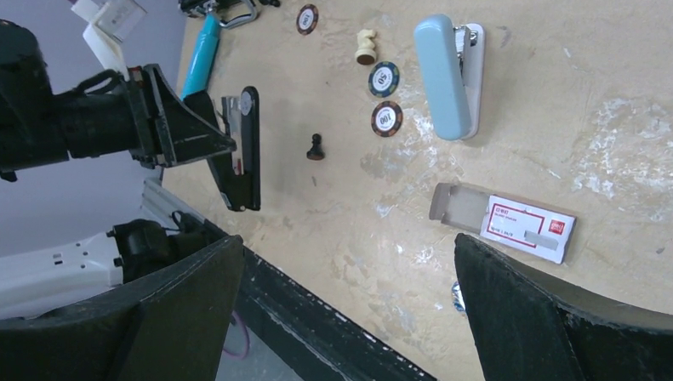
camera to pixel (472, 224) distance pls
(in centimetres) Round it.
34 centimetres.
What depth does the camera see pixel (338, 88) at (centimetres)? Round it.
46 centimetres.
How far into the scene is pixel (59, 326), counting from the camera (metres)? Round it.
0.06 metres.
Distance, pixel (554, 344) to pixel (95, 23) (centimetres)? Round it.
41 centimetres.
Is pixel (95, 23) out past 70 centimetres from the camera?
No.
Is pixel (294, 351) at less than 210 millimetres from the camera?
No.
